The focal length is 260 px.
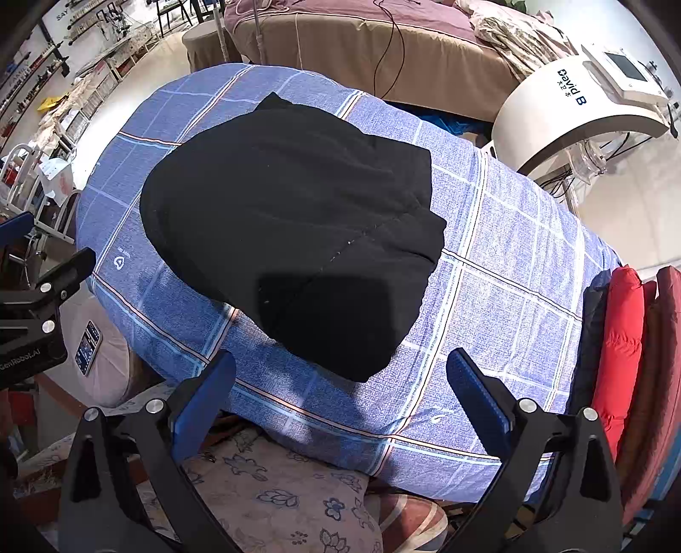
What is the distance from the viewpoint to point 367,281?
7.39 inches

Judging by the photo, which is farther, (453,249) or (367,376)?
(453,249)

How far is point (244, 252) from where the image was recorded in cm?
18.3

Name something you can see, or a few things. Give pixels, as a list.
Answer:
- white machine (566, 101)

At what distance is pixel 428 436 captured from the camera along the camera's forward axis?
13.71 inches

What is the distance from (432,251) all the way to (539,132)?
2.743 ft

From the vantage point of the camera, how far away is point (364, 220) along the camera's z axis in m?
0.248

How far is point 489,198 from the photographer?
0.440 m

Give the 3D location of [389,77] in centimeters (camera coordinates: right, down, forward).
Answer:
(22.2, -88.2, 89.9)

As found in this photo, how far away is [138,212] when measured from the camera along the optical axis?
1.278ft

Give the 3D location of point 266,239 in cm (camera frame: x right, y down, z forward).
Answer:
(-5.4, -2.7, 18.6)

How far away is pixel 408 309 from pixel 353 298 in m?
0.046

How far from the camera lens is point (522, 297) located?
1.326 ft

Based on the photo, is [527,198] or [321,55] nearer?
[527,198]

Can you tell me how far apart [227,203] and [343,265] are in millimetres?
108

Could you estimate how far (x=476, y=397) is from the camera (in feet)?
0.267

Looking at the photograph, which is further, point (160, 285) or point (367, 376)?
point (160, 285)

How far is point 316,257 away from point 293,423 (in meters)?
0.283
